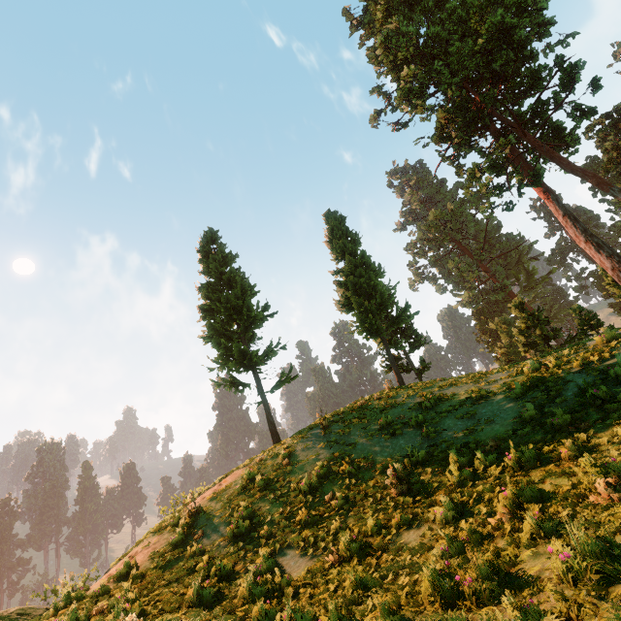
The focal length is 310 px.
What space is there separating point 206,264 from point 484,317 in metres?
54.4

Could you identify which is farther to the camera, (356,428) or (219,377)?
(219,377)

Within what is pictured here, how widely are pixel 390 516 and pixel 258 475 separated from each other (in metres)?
6.01

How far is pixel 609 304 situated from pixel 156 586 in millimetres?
77224

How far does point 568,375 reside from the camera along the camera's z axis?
9.59m

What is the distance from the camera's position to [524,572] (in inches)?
142

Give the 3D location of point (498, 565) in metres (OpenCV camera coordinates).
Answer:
(2.16, 2.92, 3.56)

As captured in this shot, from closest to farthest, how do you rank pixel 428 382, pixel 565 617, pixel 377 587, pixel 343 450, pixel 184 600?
pixel 565 617, pixel 377 587, pixel 184 600, pixel 343 450, pixel 428 382

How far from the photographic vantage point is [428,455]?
951 cm

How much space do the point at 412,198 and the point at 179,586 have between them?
232 ft

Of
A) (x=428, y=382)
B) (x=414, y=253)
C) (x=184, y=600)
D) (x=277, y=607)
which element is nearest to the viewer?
(x=277, y=607)

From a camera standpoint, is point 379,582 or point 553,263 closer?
point 379,582

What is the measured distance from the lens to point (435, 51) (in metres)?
27.5

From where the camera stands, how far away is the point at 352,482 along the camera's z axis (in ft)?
32.7

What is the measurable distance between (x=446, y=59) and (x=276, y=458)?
3369cm

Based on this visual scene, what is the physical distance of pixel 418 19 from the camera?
1027 inches

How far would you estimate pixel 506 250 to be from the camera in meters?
59.3

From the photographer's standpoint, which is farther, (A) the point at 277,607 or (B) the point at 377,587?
(A) the point at 277,607

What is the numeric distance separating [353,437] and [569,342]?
25.9 metres

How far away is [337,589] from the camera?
5.46 metres

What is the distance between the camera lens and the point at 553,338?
28250mm

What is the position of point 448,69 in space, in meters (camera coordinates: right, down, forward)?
(11.78, -20.54, 26.45)

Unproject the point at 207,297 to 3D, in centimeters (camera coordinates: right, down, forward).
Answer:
(-672, -85, 2019)
